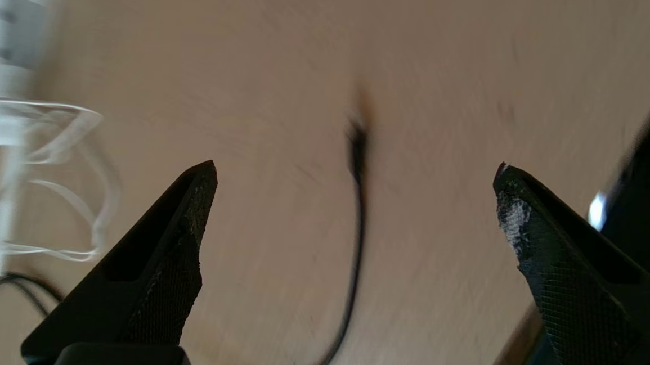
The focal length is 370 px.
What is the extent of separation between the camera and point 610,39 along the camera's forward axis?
7.66 inches

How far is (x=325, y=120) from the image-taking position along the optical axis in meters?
0.25

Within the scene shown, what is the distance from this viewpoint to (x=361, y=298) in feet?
0.90

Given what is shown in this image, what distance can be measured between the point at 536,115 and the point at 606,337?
183mm

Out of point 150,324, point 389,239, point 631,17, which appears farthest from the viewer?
point 389,239

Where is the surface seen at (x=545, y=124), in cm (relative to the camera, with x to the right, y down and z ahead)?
(12.9, -3.4, 21.3)

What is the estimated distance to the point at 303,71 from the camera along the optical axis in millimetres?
252

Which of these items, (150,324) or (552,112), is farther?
(552,112)

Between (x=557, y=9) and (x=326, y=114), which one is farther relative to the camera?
(x=326, y=114)

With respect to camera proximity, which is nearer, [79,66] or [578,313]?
[578,313]

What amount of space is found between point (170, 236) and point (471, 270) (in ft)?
0.72

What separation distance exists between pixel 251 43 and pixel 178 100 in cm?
7.7

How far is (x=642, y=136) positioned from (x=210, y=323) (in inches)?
13.38

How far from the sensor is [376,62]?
0.24 m

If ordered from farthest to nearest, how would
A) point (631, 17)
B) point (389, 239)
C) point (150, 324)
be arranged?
point (389, 239) > point (631, 17) > point (150, 324)

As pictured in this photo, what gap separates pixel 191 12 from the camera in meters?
0.27

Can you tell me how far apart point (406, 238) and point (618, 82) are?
150 millimetres

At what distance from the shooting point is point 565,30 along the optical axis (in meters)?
0.20

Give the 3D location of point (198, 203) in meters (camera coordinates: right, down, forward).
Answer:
(-0.031, 0.005, 0.088)

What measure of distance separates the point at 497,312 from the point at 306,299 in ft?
0.46

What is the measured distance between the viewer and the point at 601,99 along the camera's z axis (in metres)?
0.20

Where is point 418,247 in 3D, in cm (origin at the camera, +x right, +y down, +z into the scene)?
(6.5, 4.5, 25.3)

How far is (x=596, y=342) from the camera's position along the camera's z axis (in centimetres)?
6.2
